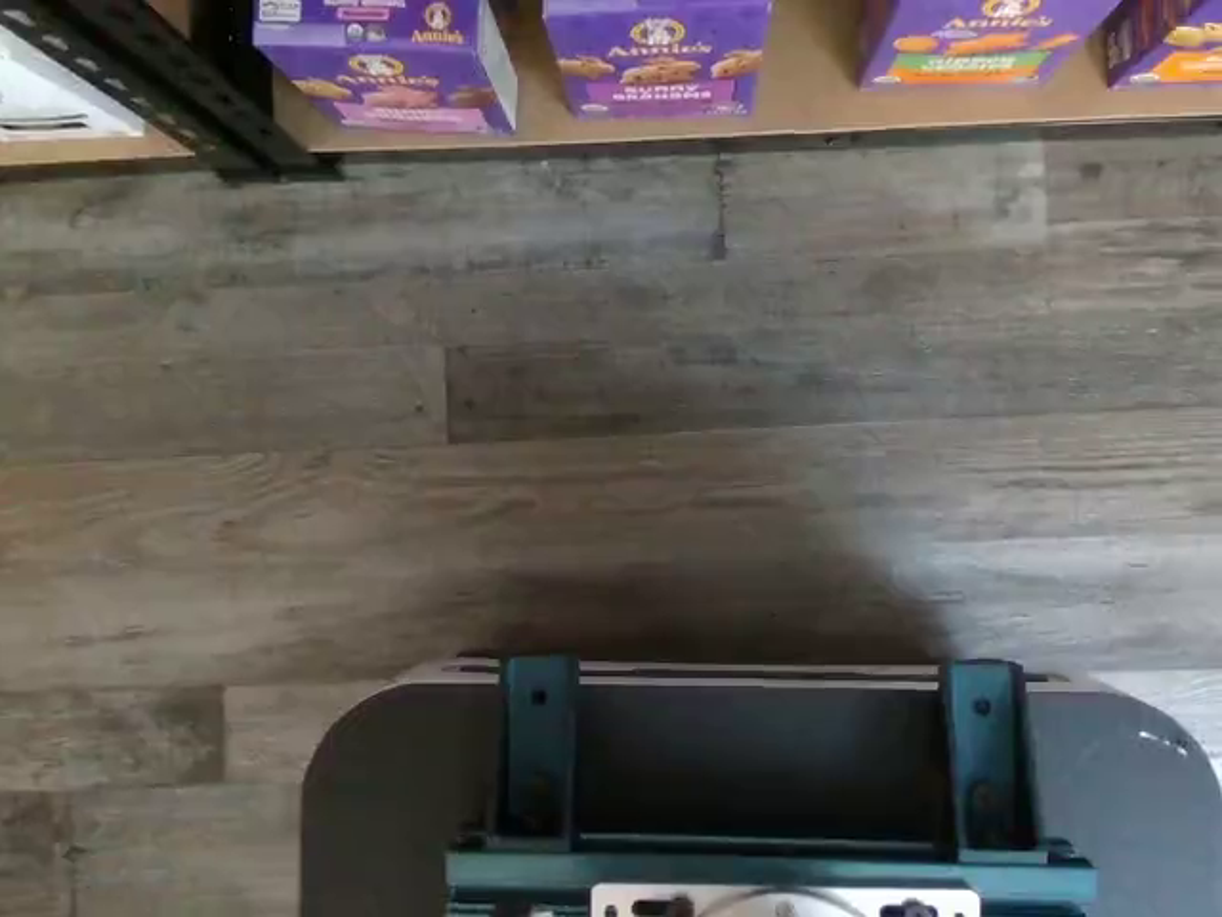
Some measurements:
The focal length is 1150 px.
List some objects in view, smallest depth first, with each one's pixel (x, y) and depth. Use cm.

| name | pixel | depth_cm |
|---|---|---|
| purple snack box | [400, 65] | 73.6 |
| black metal shelf post | [209, 90] | 76.4 |
| purple snack box | [615, 58] | 76.7 |
| white package | [39, 98] | 82.2 |

